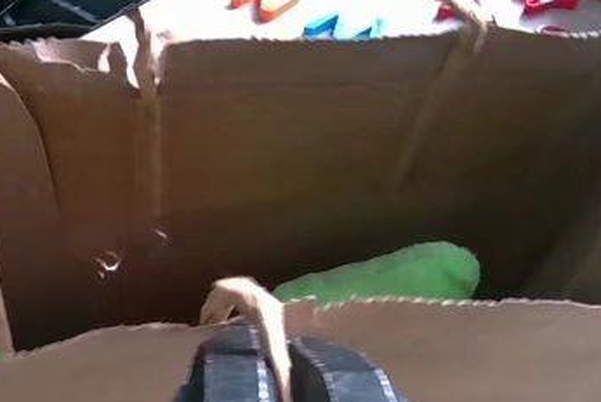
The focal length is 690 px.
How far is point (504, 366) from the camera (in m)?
0.132
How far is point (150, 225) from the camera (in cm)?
21.0
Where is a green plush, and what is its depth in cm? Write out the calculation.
Pixel: (383, 277)
Opposite edges: (307, 273), (479, 269)
Span in pixels = sqrt((479 - 307)^2 + (273 - 269)^2) = 172 px
Actual span: about 5.5 cm
Distance = focal length * actual span / span in pixels = 690 * 5.5 / 172 = 22.1 cm
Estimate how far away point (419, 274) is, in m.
0.211
